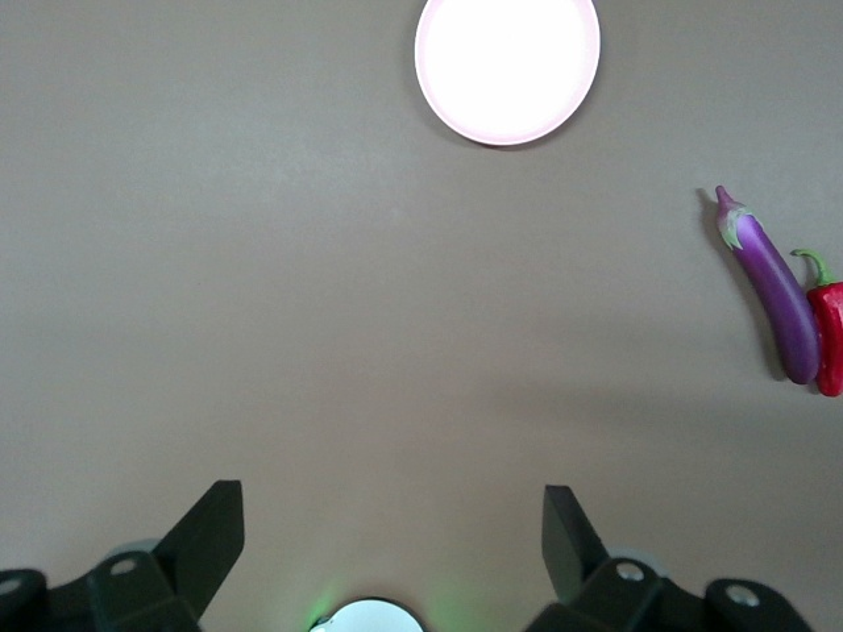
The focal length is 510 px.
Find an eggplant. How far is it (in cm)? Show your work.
Position in the image: (785, 303)
Opposite edges: (731, 197), (815, 376)
Apparent span = sqrt((815 - 731)^2 + (376 - 197)^2) = 198 px
Real span ≈ 23.1 cm
Distance from the camera = focal length * real span / apparent span = 510 * 23.1 / 198 = 59.5 cm
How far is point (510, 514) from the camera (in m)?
0.665
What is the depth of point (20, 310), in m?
0.669
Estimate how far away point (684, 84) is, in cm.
56.2
